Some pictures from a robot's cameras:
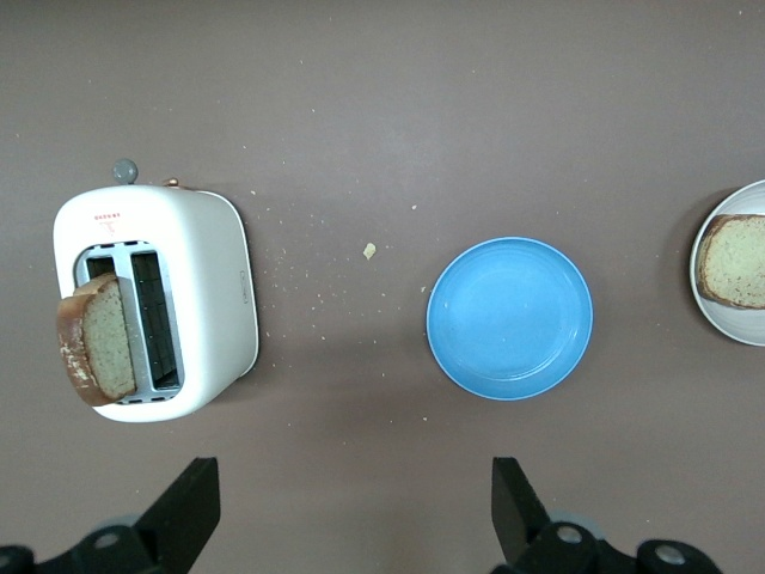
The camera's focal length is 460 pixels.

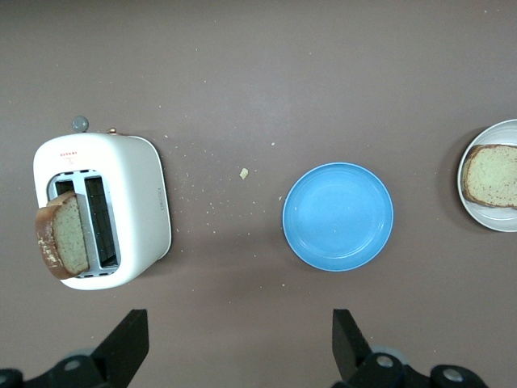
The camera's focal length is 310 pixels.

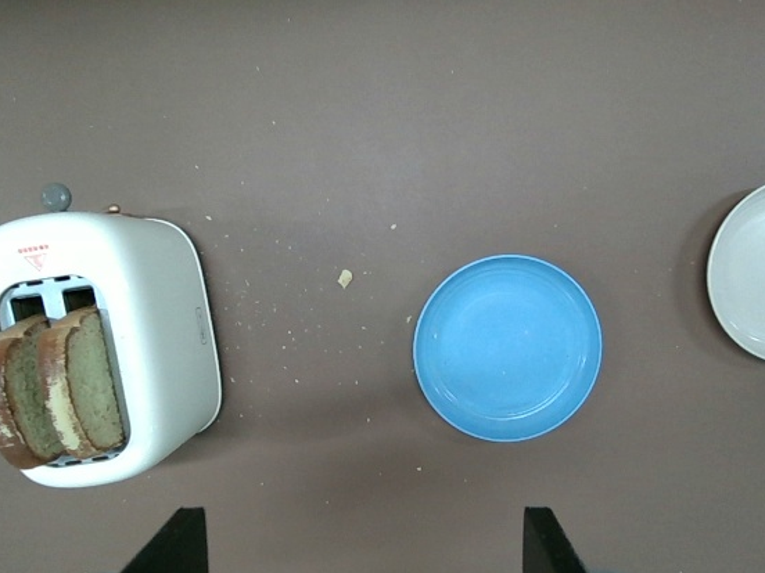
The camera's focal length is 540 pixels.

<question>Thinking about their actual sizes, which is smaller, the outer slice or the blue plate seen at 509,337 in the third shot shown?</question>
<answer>the outer slice</answer>
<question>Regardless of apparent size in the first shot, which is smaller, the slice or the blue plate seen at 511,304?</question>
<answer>the slice</answer>
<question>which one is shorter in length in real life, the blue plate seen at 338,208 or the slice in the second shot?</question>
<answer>the slice</answer>
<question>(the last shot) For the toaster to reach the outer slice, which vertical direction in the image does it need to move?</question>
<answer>down</answer>
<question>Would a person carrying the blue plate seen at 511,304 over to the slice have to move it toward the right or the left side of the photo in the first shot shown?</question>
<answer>left</answer>
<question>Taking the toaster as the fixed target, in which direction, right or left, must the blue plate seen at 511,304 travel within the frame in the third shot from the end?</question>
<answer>left</answer>
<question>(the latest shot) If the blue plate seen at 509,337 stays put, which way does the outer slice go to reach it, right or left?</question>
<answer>right</answer>
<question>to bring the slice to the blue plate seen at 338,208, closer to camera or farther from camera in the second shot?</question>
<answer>farther</answer>
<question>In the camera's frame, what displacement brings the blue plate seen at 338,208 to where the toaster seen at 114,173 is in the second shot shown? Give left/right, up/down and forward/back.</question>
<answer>left: 340 millimeters; up: 52 millimeters; back: 154 millimeters</answer>
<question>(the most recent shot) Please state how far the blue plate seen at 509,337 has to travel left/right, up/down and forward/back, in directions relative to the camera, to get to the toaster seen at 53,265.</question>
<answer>left: 386 millimeters; up: 62 millimeters; back: 166 millimeters</answer>
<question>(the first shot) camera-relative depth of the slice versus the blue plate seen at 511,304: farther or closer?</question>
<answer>closer</answer>
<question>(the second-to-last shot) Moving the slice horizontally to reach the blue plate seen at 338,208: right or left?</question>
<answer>right</answer>
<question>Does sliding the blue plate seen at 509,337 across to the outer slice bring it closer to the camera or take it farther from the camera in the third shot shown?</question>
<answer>closer</answer>
